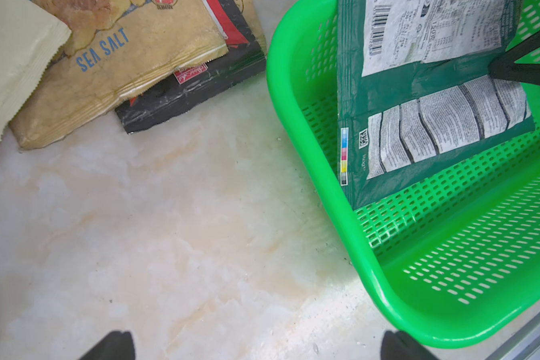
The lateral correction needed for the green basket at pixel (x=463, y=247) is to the right.
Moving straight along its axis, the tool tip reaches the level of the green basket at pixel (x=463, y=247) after 5.6 inches.
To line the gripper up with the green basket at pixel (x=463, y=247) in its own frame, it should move 8.1 inches right and 3.1 inches down.
